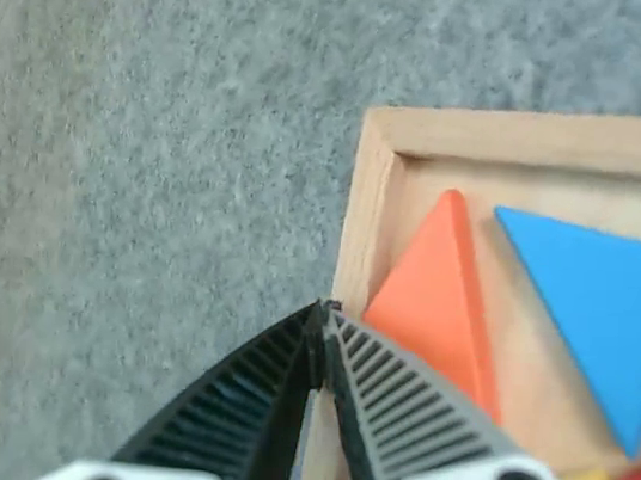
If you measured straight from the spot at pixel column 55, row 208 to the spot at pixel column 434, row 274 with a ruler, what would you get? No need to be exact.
7 inches

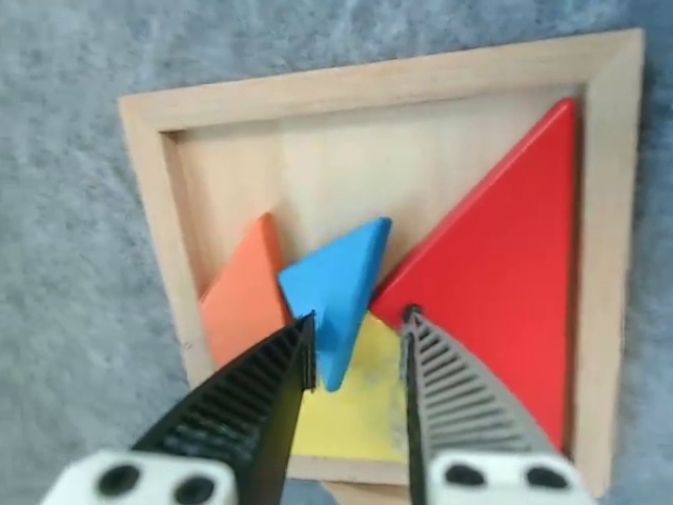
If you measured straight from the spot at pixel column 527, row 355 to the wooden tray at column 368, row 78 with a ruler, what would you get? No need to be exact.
3 inches

